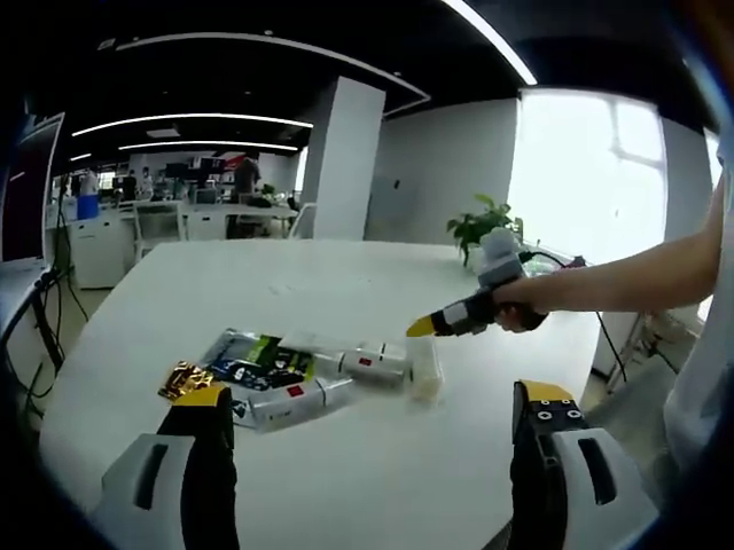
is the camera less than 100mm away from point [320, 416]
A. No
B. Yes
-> A
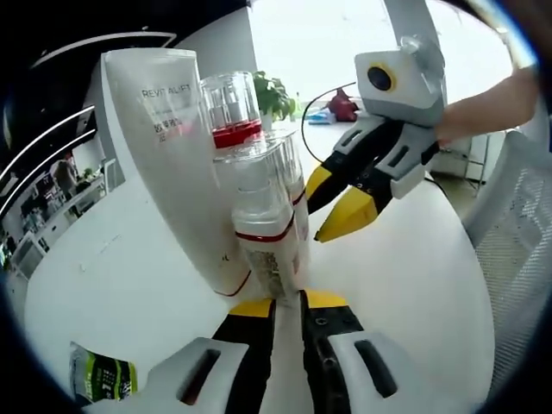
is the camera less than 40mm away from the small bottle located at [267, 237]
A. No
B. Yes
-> A
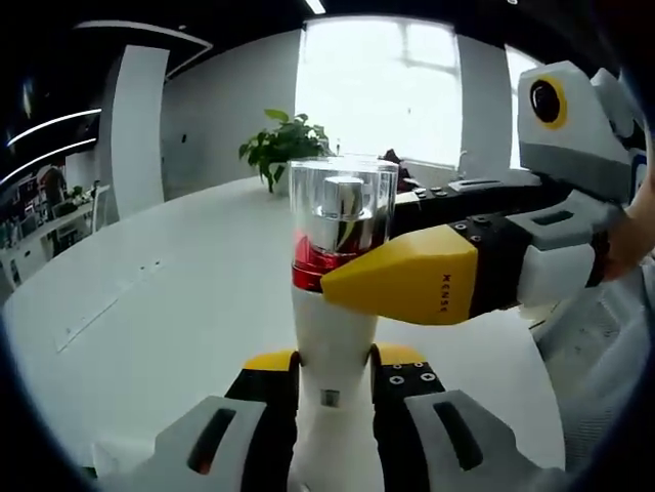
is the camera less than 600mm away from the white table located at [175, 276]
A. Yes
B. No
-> A
